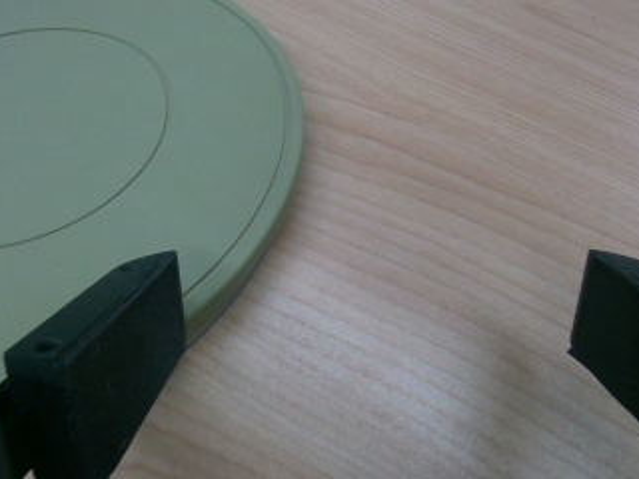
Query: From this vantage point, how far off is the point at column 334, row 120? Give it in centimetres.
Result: 15.0
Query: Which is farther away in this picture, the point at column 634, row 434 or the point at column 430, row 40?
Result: point at column 430, row 40
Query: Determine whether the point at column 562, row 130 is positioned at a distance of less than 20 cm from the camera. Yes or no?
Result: yes
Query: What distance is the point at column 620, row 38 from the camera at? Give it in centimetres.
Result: 17.5
